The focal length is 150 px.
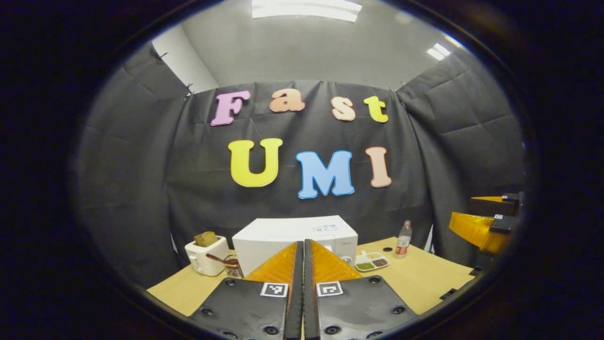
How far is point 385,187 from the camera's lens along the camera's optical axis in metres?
0.944

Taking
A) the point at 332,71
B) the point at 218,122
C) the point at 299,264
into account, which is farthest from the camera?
the point at 332,71

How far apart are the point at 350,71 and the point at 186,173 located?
2.903m

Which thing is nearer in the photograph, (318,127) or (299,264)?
(299,264)

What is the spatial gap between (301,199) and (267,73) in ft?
8.624

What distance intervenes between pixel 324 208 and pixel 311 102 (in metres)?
0.859

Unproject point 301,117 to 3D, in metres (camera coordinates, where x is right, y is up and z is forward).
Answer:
(-0.015, 0.446, 0.980)

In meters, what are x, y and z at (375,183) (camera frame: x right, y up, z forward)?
(0.488, -0.073, 0.940)

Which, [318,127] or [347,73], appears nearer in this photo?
[318,127]

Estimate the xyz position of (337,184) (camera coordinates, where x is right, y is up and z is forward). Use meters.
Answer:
(0.210, -0.078, 0.922)

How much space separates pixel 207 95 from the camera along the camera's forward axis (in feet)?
3.066

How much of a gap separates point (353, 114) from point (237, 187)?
1005 mm

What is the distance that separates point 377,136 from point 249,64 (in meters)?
2.478

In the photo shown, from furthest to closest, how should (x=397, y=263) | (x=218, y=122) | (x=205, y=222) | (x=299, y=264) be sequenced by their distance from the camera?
(x=218, y=122) > (x=205, y=222) > (x=397, y=263) > (x=299, y=264)

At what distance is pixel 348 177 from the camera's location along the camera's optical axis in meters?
0.931

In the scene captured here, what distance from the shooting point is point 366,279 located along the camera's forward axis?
0.063 metres

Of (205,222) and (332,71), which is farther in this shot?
(332,71)

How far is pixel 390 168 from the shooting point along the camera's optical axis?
0.970 m

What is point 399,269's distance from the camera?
1.403 feet

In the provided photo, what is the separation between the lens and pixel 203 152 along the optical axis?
0.847 meters

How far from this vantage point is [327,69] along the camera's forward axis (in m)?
2.040

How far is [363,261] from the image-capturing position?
579 mm

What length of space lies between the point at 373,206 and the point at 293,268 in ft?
3.166
